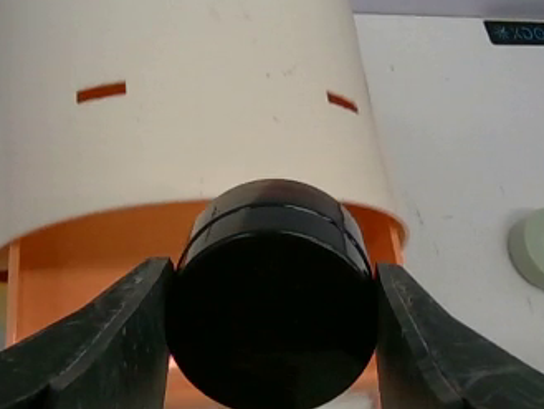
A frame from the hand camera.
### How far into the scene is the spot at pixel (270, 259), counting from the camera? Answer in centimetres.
13.1 centimetres

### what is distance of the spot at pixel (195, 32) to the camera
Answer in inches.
11.7 inches

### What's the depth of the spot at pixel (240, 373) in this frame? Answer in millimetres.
140 millimetres

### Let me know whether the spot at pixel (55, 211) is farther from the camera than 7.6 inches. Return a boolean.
True

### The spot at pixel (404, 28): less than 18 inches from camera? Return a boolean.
False

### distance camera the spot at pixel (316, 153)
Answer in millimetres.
295 millimetres

